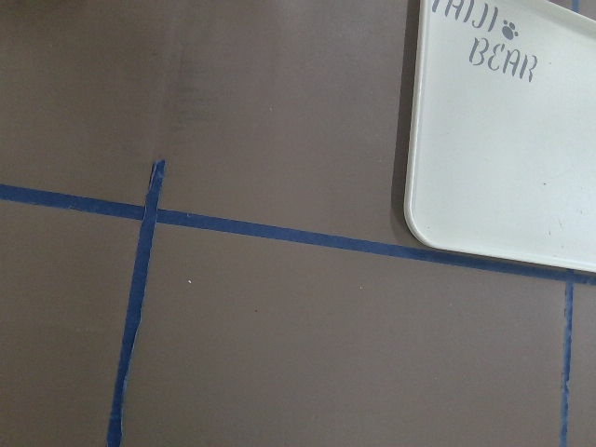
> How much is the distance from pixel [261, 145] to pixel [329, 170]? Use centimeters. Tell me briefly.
roughly 5.9 cm
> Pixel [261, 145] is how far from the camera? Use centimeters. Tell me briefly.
About 33.3 cm from the camera.
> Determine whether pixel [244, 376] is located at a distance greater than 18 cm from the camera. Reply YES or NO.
YES
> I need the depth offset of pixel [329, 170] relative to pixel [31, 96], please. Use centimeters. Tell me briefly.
Approximately 6.7 cm.
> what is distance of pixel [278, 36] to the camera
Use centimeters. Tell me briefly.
Maybe 34.5 cm.
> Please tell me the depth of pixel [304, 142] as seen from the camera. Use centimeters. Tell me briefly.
Roughly 34.5 cm.
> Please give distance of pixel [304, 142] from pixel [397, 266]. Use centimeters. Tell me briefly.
approx 13.0 cm
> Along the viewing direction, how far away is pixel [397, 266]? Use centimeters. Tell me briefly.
I'd say 36.5 cm.
